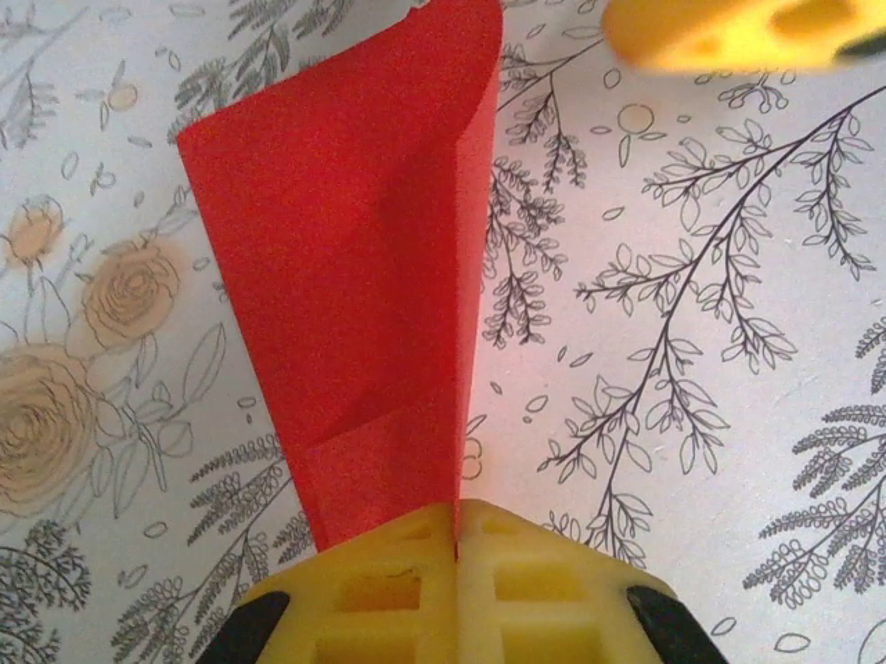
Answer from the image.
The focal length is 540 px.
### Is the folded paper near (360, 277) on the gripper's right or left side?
Left

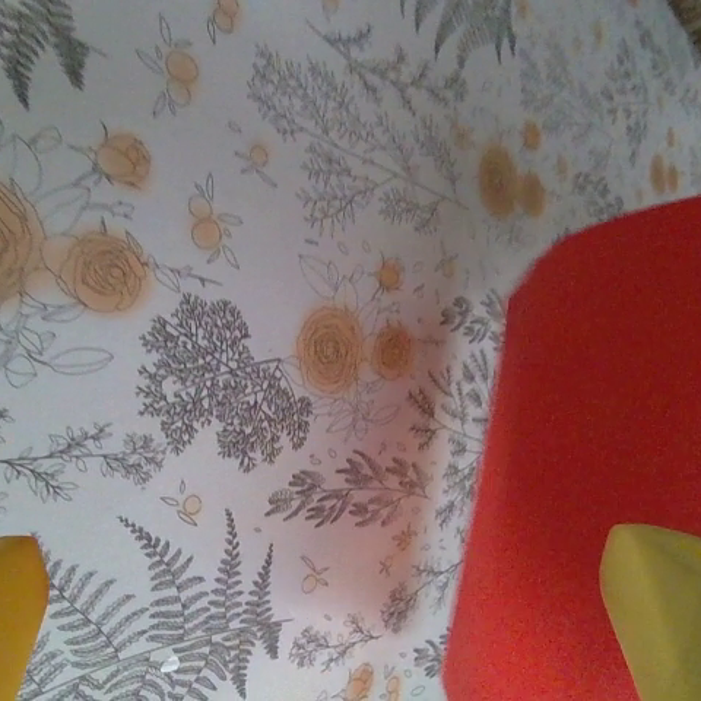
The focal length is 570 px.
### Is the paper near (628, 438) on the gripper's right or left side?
Right

